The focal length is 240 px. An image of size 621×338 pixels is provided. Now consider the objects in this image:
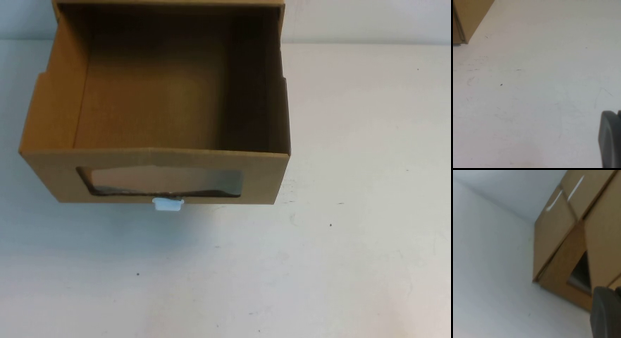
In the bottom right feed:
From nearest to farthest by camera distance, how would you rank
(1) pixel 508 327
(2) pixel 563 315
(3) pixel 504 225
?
(1) pixel 508 327
(2) pixel 563 315
(3) pixel 504 225

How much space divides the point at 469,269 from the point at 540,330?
141mm

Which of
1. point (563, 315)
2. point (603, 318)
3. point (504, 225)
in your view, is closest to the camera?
point (603, 318)

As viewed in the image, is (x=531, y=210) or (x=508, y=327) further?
(x=531, y=210)

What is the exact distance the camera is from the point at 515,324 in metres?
0.334

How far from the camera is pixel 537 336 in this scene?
0.338m

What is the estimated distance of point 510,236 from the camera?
55.3 cm

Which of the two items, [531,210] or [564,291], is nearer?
[564,291]

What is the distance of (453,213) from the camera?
48.4 centimetres

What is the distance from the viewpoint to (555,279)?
17.57 inches

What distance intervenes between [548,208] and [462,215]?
0.223m

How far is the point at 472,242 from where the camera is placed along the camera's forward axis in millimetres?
435

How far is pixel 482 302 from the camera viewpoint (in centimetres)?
33.1

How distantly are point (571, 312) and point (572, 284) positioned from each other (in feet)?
0.162

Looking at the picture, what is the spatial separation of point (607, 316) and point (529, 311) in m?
0.294

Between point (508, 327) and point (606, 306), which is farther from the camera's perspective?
point (508, 327)

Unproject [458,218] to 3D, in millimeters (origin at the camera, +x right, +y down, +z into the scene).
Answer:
(-160, -72, 478)

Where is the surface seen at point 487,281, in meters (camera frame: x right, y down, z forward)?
(-0.077, 0.043, 0.373)

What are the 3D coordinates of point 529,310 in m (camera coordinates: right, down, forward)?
(-0.011, 0.089, 0.375)

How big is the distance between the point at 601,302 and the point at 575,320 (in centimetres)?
34.6

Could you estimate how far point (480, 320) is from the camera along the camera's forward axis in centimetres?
30.5

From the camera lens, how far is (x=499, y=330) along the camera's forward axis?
310 mm

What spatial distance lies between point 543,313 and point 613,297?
0.974 ft
